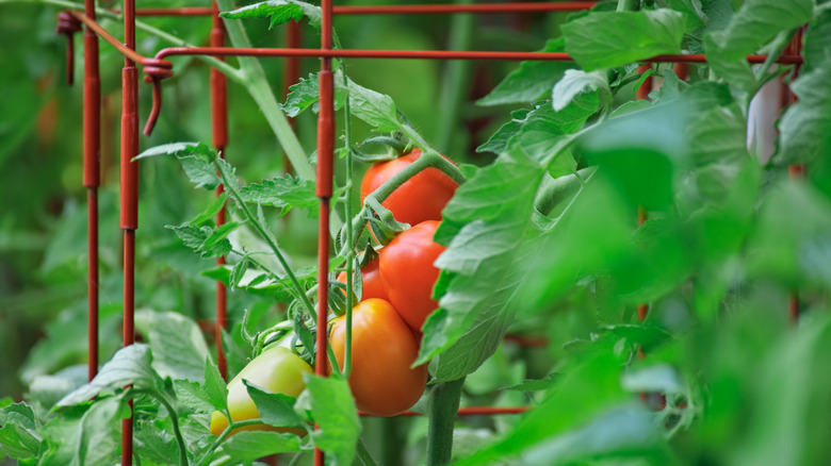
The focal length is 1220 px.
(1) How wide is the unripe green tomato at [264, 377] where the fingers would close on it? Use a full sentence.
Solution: Edge to edge, the unripe green tomato at [264, 377] spans 0.055 m.
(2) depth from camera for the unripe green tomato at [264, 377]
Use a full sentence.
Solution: The unripe green tomato at [264, 377] appears at a camera distance of 0.788 m.
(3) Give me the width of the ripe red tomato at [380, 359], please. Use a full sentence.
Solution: The breadth of the ripe red tomato at [380, 359] is about 0.052 m.
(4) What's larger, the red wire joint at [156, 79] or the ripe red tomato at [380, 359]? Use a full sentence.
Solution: By real-world size, the winner out of the red wire joint at [156, 79] and the ripe red tomato at [380, 359] is the ripe red tomato.
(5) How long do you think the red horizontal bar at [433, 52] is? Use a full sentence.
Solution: The span of the red horizontal bar at [433, 52] along its longest direction is 0.412 m.
